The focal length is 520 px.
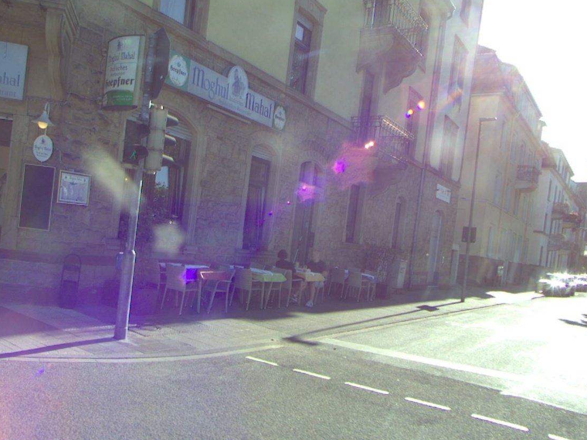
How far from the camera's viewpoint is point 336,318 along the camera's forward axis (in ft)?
38.9

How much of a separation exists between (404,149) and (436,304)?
629 centimetres

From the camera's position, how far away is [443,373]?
25.1 feet

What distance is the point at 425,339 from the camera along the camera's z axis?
10.7 meters

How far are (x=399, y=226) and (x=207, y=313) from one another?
44.0 feet

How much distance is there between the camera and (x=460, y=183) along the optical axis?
89.3 feet

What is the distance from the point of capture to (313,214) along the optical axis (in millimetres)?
15429

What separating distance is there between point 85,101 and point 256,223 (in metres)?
6.02

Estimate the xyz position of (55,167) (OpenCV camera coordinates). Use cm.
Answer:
(-371, -79, 784)

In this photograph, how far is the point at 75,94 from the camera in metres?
8.07

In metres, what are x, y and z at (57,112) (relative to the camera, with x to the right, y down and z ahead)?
(-3.65, -1.62, 7.85)

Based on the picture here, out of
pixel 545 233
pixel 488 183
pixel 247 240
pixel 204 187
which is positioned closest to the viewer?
pixel 204 187

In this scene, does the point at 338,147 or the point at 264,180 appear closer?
the point at 264,180

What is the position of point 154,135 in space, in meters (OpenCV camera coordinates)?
(-1.87, -1.10, 6.96)

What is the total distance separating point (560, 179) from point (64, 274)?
205ft

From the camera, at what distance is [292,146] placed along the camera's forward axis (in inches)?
541

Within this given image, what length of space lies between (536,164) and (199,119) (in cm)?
4439

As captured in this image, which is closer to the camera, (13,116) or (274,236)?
(13,116)

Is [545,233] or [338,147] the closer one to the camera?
[338,147]

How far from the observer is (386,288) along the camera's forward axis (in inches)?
679

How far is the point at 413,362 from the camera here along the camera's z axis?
8.15 m

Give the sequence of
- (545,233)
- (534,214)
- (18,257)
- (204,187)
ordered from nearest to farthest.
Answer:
(18,257), (204,187), (534,214), (545,233)

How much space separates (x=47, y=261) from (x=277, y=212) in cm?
661
